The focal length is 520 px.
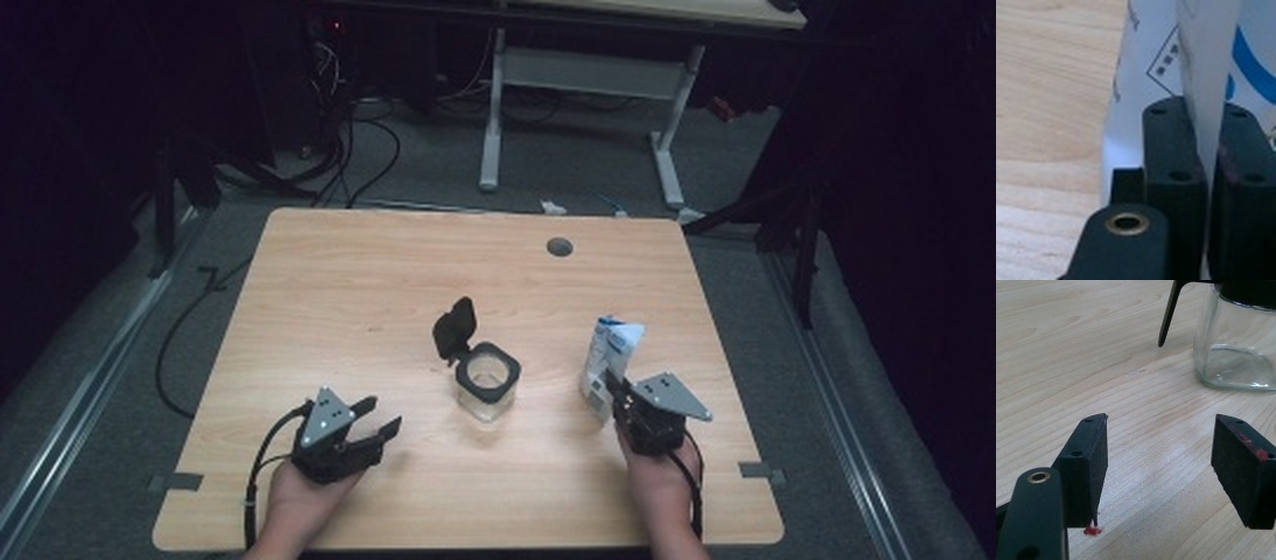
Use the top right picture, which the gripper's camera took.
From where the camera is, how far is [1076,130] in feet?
0.74

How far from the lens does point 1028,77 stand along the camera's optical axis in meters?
0.25

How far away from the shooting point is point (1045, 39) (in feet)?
0.89

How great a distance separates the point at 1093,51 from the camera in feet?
0.87

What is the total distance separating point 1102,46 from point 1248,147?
19.1cm

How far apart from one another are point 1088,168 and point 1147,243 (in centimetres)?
14.1

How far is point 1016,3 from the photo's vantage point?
297mm

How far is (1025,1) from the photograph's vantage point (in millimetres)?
299

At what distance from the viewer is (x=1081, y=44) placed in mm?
270

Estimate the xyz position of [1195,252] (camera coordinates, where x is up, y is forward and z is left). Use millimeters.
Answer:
(-17, 80, -9)

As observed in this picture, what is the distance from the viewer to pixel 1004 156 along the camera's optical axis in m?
0.21

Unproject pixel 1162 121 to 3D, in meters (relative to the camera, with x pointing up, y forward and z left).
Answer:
(0.004, 0.100, -0.005)

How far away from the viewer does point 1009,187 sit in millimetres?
201

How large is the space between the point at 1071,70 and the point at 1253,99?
15.5cm

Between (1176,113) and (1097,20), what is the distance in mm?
194

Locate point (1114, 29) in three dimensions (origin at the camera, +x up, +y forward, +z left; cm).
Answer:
(6.0, 28.2, 1.1)
